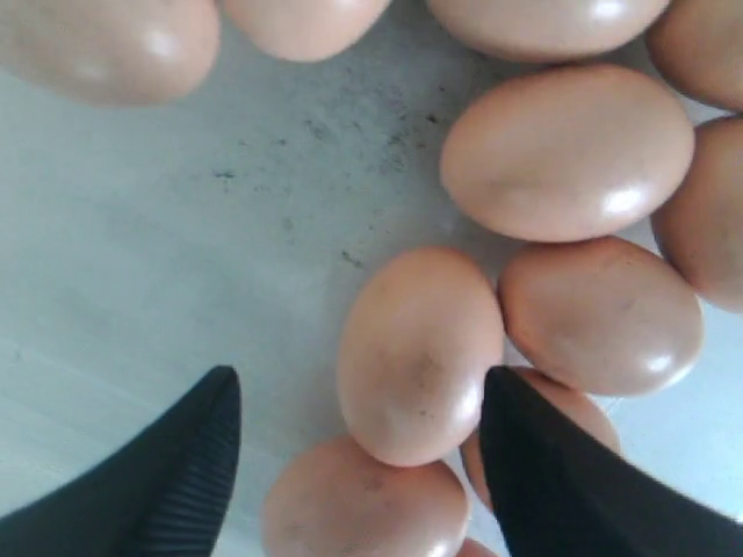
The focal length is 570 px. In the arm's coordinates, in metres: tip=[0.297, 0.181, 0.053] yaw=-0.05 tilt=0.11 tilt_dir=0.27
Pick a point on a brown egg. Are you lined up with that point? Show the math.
Brown egg: at (422, 342)
Where the gripper would land: (360, 369)
Offset right in the picture ~ 0.015 m
Offset up in the picture ~ 0.005 m
Picture right, in the arm's axes = (cos(yaw), sin(yaw)) = (cos(-0.05), sin(-0.05)) = (0.999, -0.050)
Picture up, in the arm's axes = (-sin(yaw), cos(yaw)) = (0.050, 0.999)
Move = offset right * picture right + offset up * picture up = 0.015 * (0.999, -0.050) + 0.005 * (0.050, 0.999) = (0.015, 0.004) m
New position = tip + move = (0.297, 0.181) + (0.015, 0.004) = (0.312, 0.185) m
Length of the move = sqrt(0.015**2 + 0.004**2) = 0.016 m
Lined up (within 0.02 m)? 0.016 < 0.02, so yes
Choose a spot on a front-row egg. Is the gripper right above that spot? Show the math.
Front-row egg: at (698, 226)
Where the gripper would land: (360, 369)
Offset right in the picture ~ 0.088 m
Offset up in the picture ~ 0.029 m
Picture right, in the arm's axes = (cos(yaw), sin(yaw)) = (cos(-0.05), sin(-0.05)) = (0.999, -0.050)
Picture up, in the arm's axes = (-sin(yaw), cos(yaw)) = (0.050, 0.999)
Move = offset right * picture right + offset up * picture up = 0.088 * (0.999, -0.050) + 0.029 * (0.050, 0.999) = (0.089, 0.025) m
New position = tip + move = (0.297, 0.181) + (0.089, 0.025) = (0.386, 0.206) m
Length of the move = sqrt(0.089**2 + 0.025**2) = 0.092 m
Lined up (within 0.02 m)? 0.092 >= 0.02, so no
